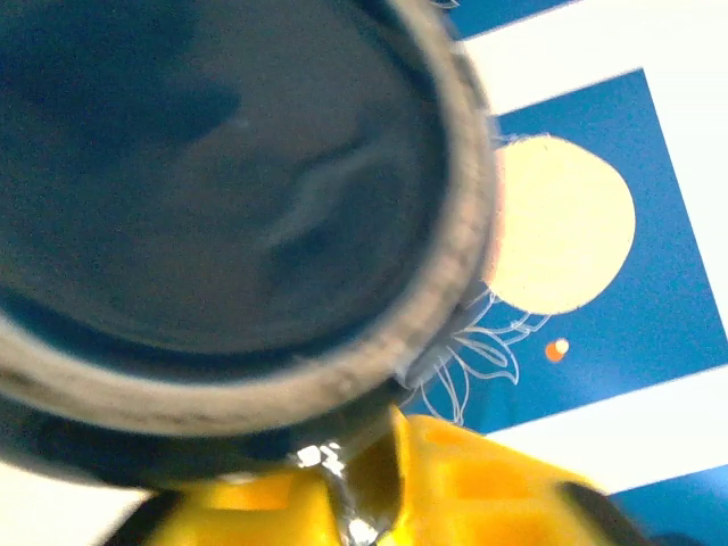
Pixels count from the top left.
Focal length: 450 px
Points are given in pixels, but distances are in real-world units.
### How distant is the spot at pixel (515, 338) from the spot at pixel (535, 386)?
2.8 in

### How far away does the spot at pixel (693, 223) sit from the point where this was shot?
23.4 in

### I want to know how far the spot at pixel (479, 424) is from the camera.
24.4 in

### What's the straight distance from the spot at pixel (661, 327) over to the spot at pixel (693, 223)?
5.7 in

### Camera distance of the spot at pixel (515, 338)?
24.2 in

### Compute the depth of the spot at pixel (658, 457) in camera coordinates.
23.8 in

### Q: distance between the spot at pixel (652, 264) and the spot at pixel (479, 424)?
12.6 in

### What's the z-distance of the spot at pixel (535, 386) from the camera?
24.2 in

